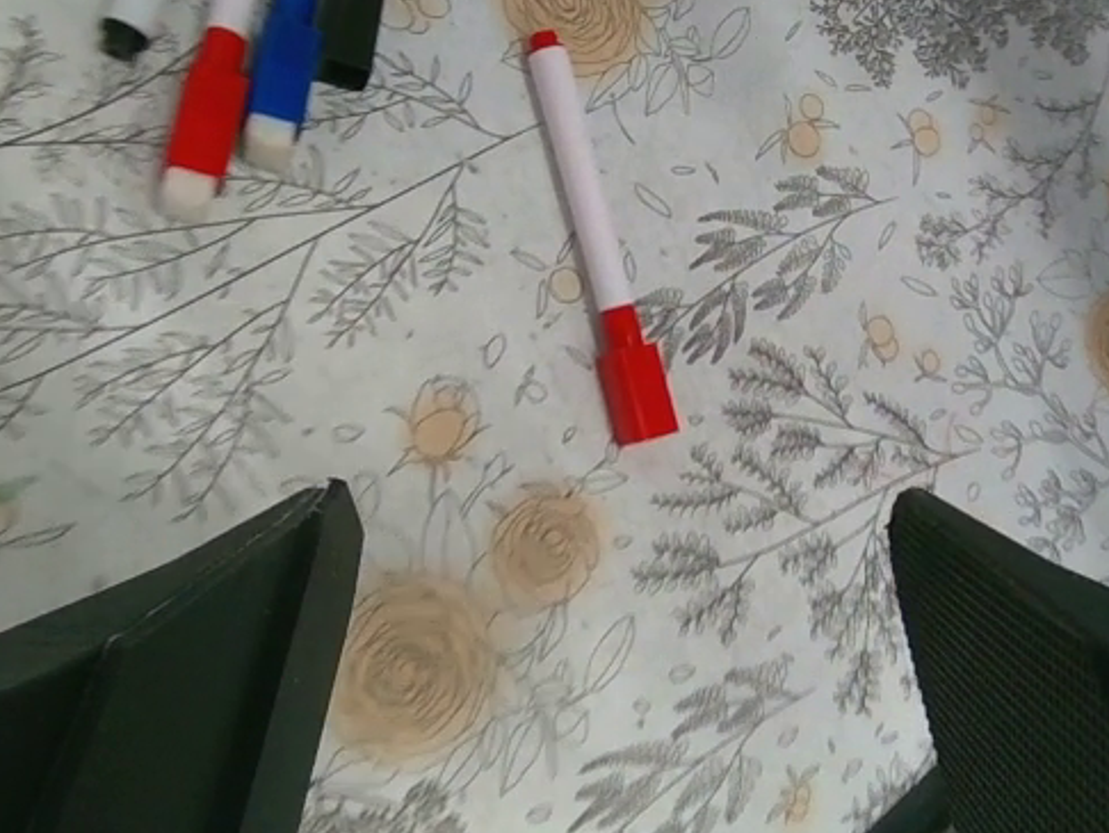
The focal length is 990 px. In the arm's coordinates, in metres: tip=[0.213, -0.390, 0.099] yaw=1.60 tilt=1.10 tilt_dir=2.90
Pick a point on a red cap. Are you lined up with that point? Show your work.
Red cap: at (630, 366)
Spot straight below the gripper: (447, 511)
Offset right in the picture ≈ 0.042 m
Offset up in the picture ≈ 0.035 m
Picture right, in the arm's axes = (cos(yaw), sin(yaw)) = (cos(1.60), sin(1.60)) = (-0.029, 1.000)
Picture up, in the arm's axes = (-sin(yaw), cos(yaw)) = (-1.000, -0.029)
Move = offset right * picture right + offset up * picture up = 0.042 * (-0.029, 1.000) + 0.035 * (-1.000, -0.029) = (-0.036, 0.041) m
Goal = tip + move = (0.213, -0.390) + (-0.036, 0.041) = (0.177, -0.349) m
Distance to move = sqrt((-0.036)^2 + 0.041^2) = 0.055 m
Lined up (within 0.02 m)? 0.055 >= 0.02, so no
